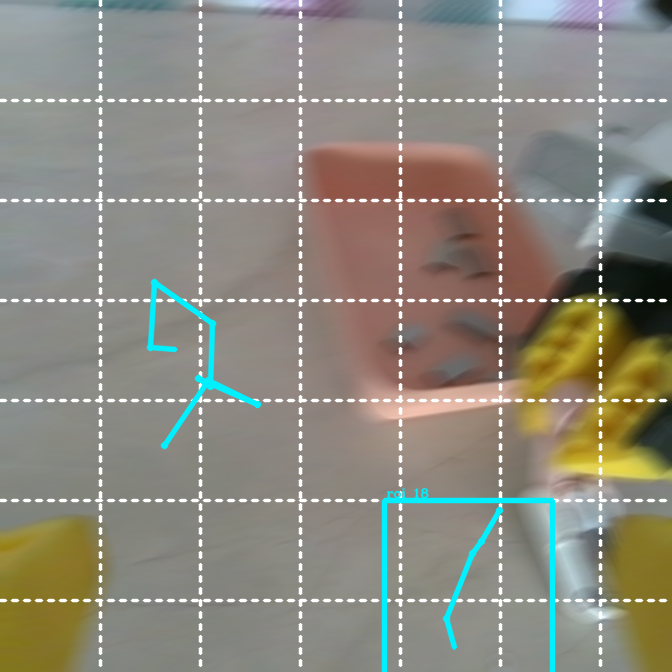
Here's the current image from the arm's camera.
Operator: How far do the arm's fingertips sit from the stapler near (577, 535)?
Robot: about 18.8 centimeters
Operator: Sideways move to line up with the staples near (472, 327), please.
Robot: right 7.4 centimeters
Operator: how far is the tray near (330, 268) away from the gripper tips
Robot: about 21.8 centimeters
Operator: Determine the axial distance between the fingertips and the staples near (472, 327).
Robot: about 23.1 centimeters
